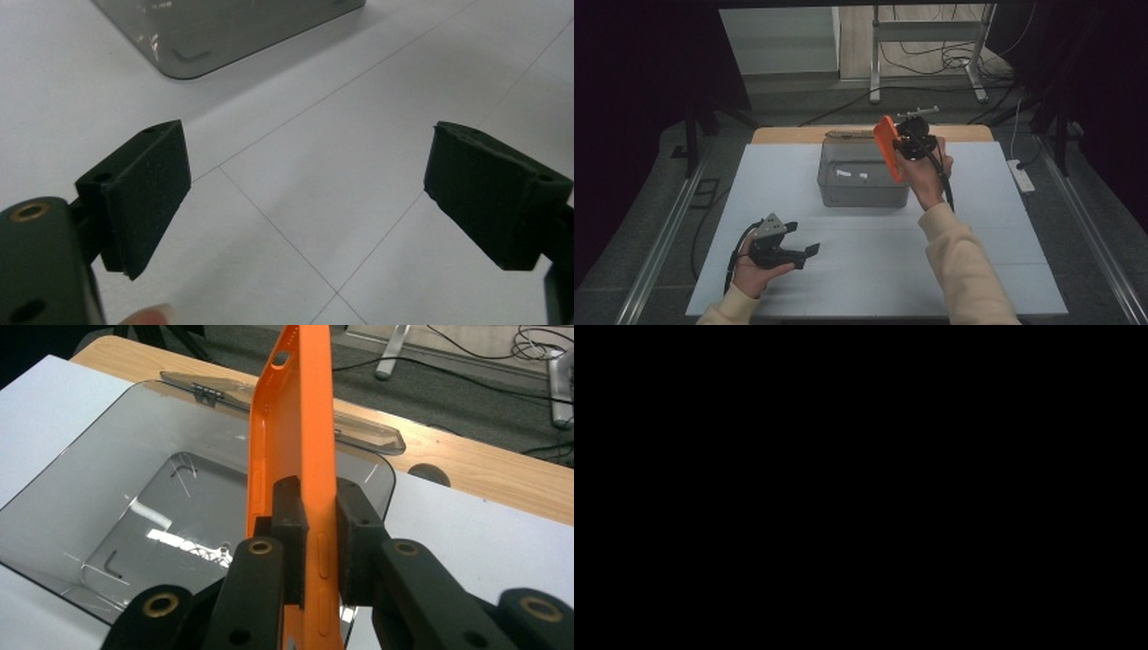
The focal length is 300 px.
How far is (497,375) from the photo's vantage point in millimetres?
1422

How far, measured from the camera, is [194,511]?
29.6 centimetres

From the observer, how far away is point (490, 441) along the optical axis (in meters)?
1.215

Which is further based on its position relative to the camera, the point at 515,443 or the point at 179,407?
the point at 515,443

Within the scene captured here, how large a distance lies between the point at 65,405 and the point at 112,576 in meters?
0.251

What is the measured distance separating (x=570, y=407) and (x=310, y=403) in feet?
5.593

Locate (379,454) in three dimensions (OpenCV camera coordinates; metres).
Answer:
(0.071, -0.025, 0.223)

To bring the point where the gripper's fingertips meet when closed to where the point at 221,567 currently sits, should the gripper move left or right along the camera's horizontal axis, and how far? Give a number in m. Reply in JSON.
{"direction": "left", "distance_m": 0.068}

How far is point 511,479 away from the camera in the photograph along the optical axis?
348 mm

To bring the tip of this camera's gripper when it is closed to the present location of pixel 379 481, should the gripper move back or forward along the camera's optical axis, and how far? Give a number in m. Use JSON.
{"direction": "forward", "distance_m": 0.116}

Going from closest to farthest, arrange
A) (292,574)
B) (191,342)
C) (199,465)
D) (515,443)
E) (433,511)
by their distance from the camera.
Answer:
(292,574), (433,511), (199,465), (515,443), (191,342)

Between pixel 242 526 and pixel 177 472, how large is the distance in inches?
3.87

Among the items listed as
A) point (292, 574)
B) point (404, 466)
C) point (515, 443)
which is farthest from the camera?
point (515, 443)

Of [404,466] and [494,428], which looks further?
[494,428]

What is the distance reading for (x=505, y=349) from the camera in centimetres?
153.2

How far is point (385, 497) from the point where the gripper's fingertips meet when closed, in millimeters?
108

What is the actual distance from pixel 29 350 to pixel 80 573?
3.636 feet

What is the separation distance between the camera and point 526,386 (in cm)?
138.8

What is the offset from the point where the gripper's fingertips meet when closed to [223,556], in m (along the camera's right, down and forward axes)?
(-0.066, 0.059, 0.160)

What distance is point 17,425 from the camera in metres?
0.355

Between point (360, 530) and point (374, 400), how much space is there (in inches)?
54.13

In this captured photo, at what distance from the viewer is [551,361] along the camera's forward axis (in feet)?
4.631

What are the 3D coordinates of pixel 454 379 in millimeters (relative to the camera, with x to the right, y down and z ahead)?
(806, -514, 1404)

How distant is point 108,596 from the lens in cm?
25.2

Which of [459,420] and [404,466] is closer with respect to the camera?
[404,466]

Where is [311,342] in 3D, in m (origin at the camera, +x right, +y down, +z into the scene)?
(0.010, -0.054, 0.109)

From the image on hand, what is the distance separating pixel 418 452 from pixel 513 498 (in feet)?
0.376
